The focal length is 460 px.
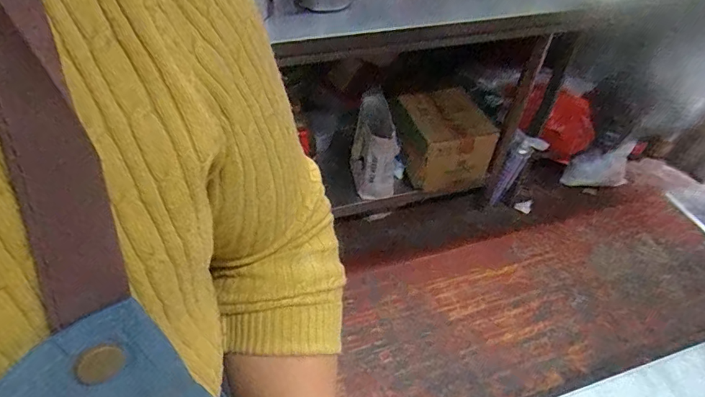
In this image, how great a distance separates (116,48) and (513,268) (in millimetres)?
1582

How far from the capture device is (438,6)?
3.964 ft

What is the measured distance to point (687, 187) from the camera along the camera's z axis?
1.735 metres

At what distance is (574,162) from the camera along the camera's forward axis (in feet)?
5.845

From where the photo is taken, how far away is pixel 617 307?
1.445 m

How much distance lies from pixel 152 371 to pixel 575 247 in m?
1.704

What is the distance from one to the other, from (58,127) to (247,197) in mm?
109

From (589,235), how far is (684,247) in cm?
30.5

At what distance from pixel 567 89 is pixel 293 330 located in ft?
4.663

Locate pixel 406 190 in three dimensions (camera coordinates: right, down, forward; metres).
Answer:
(0.176, -0.027, 1.483)

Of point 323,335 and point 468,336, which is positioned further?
point 468,336

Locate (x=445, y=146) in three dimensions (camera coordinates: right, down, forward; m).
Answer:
(0.288, -0.161, 1.422)

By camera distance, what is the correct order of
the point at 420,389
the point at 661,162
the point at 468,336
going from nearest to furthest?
the point at 420,389 → the point at 468,336 → the point at 661,162

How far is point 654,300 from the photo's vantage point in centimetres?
142.4

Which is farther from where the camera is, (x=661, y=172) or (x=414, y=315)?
(x=661, y=172)

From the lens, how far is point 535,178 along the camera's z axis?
1914 millimetres

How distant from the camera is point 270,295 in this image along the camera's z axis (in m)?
0.316

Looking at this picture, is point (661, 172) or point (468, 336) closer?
point (468, 336)

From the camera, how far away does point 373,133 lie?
131.2cm

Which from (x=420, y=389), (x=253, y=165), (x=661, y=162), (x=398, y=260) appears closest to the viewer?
(x=253, y=165)

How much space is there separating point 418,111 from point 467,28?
43.9 centimetres

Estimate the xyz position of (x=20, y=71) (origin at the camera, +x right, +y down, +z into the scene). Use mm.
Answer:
(-93, -36, 128)

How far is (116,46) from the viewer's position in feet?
0.495
